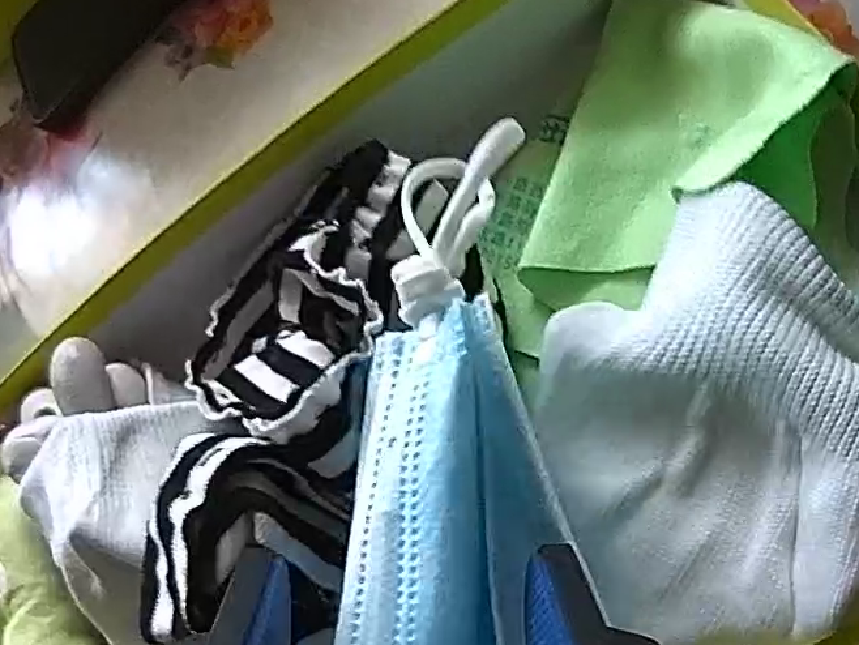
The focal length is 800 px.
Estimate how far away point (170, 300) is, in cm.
20.8
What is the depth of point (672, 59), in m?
0.168
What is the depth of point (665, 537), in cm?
12.5
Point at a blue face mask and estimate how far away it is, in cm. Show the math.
Location: (456, 503)
Opposite edges: (359, 458), (547, 482)
Size in the image = sqrt((547 - 359)**2 + (482 - 458)**2) = 190 px
Actual size ~ 3.0 cm
Depth = focal length * actual size / size in the image = 800 * 3.0 / 190 = 12.6 cm
